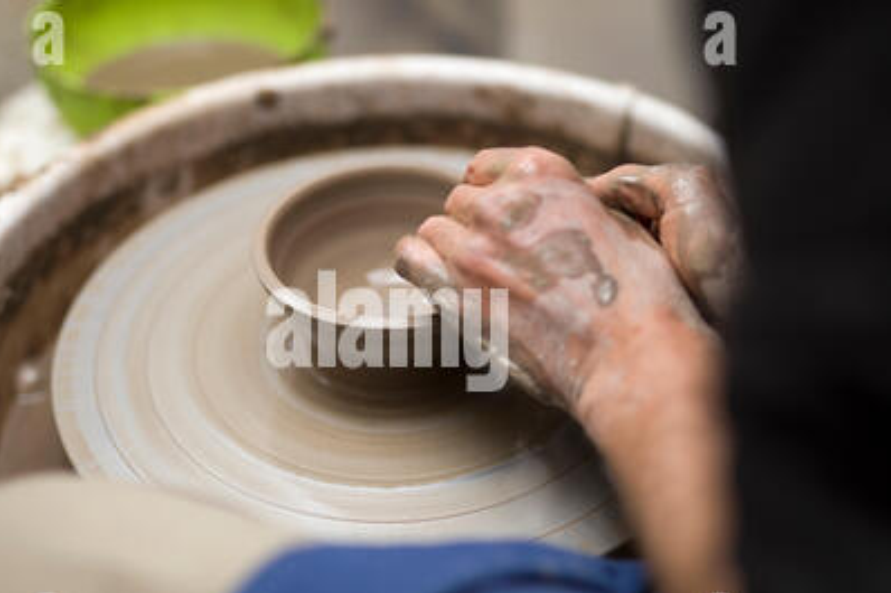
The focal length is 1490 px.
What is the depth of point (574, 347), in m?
0.627
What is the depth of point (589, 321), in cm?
62.3
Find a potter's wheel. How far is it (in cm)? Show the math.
Position in the image: (287, 426)
Opposite edges: (77, 300), (623, 533)
Apparent size = sqrt((623 - 77)^2 + (533 - 300)^2) = 594 px
Real size ≈ 30.0 cm
Depth = focal length * real size / apparent size = 1490 * 30.0 / 594 = 75.3 cm
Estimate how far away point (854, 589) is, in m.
0.423
